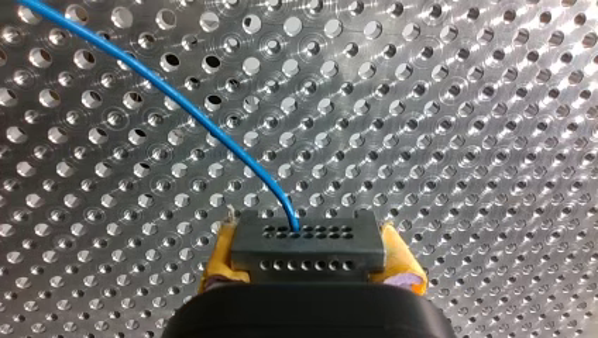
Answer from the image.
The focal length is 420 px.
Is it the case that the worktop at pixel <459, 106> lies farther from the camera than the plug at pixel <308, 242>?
yes
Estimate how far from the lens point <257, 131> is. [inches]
Around 9.2 inches.
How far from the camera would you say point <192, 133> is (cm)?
I'd estimate 23.1 centimeters.
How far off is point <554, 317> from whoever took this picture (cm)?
Roughly 34.0 centimeters.
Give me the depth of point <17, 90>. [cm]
Somewhere near 21.0 centimeters.
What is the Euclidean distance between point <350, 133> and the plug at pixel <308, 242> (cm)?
13.5 centimeters or so.
